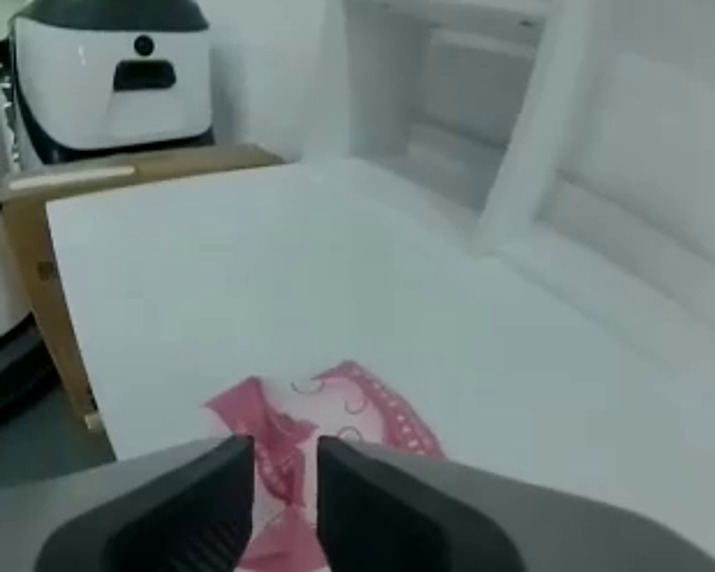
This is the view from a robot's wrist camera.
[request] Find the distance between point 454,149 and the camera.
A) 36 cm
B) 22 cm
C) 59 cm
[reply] C)
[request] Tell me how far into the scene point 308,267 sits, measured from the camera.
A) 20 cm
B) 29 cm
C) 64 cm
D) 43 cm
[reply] B)
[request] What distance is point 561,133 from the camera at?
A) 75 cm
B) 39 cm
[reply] B)
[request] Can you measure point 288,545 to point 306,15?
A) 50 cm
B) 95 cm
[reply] B)
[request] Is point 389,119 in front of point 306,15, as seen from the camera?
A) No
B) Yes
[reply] B)
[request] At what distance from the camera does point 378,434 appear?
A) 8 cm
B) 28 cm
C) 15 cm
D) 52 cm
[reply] C)
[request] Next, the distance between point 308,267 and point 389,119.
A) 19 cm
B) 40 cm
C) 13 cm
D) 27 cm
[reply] B)
